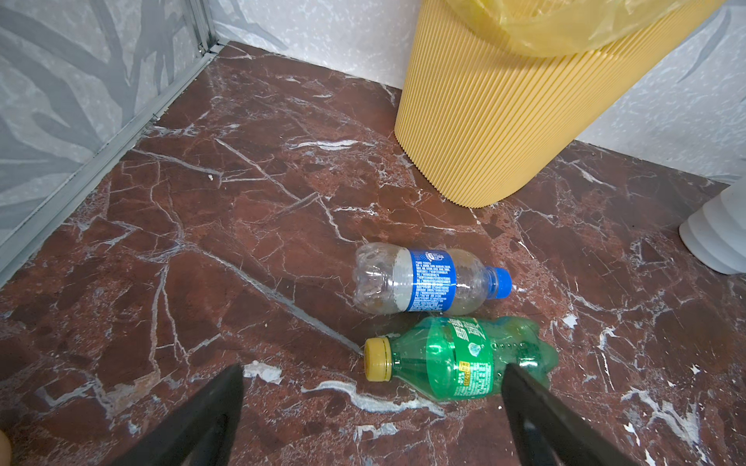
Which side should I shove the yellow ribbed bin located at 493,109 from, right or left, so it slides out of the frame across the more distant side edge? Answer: right
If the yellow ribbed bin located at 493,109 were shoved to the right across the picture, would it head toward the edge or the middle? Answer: the edge
